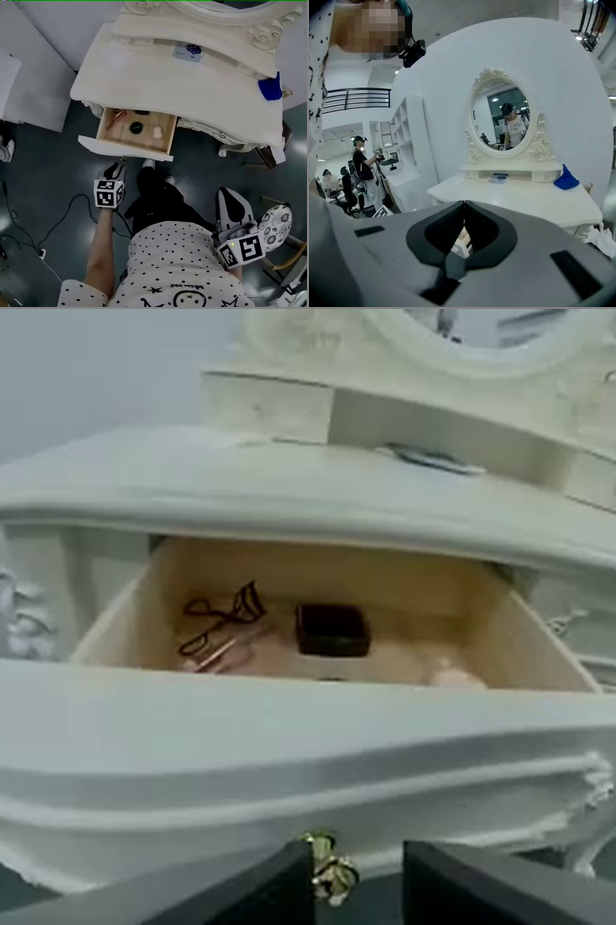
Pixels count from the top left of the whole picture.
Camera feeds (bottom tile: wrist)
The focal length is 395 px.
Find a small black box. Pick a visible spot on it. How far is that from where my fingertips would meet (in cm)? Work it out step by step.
Where the fingertips would meet: at (384, 837), depth ~ 11.0 cm
Small black box: at (331, 627), depth ~ 35.3 cm
Forward = object depth - fingertip depth = 35.3 - 11.0 = 24.3 cm
Right of the fingertips ~ -3.1 cm
Down from the fingertips ~ -7.8 cm
Total distance = sqrt(forward**2 + right**2 + down**2) = sqrt(24.3**2 + (-3.1)**2 + (-7.8)**2) = 25.7 cm
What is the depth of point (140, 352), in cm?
48.5
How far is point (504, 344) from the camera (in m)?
0.53
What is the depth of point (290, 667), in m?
0.33
